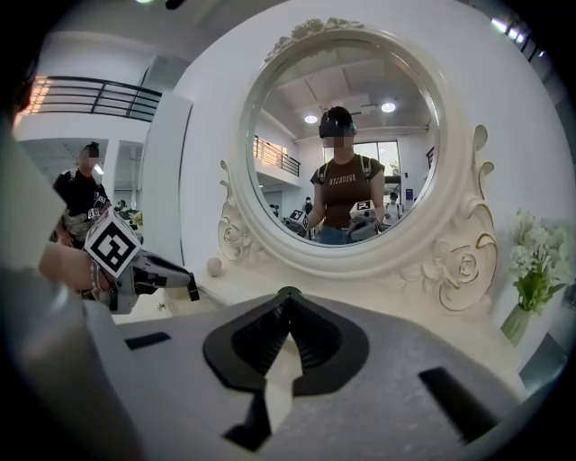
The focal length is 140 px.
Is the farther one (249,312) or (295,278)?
(295,278)

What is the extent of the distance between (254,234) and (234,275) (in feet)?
0.411

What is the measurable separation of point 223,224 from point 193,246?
48.3cm

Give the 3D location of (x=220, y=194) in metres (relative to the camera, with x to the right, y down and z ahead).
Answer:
(-0.276, -0.126, 0.495)

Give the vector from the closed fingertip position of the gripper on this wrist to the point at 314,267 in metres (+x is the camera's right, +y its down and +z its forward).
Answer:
(0.052, 0.024, 0.135)

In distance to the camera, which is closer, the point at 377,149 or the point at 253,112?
the point at 253,112

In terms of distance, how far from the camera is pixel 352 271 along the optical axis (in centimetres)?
20.6

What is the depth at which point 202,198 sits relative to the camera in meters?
0.577

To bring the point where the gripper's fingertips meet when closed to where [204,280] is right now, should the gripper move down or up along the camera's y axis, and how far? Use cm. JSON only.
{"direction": "down", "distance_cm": 8.0}

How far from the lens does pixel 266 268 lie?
0.325 metres

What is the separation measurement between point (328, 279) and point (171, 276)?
288 mm

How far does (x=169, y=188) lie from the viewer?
2.333 ft

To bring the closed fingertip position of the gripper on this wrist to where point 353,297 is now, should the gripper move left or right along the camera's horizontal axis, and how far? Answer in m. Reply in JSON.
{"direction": "right", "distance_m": 0.123}

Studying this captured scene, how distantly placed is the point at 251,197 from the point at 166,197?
80.8cm

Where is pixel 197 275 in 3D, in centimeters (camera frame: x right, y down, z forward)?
(-24.4, 13.0, 30.6)

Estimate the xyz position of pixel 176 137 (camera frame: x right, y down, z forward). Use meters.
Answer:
(-0.795, -0.623, 0.686)

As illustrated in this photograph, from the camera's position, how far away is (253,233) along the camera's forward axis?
320 mm

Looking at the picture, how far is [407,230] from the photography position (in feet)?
0.527

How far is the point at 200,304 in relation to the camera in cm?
24.3

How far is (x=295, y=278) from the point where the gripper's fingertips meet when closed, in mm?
187

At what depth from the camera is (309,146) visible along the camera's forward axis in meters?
5.474

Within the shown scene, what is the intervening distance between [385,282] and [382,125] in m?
6.279

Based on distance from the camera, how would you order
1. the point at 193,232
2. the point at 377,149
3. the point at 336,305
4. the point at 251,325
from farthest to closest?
the point at 377,149 → the point at 193,232 → the point at 336,305 → the point at 251,325

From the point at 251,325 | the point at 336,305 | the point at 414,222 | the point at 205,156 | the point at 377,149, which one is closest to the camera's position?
the point at 251,325

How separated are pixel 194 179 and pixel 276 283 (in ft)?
2.275

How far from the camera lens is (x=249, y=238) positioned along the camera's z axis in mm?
349

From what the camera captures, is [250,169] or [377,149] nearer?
[250,169]
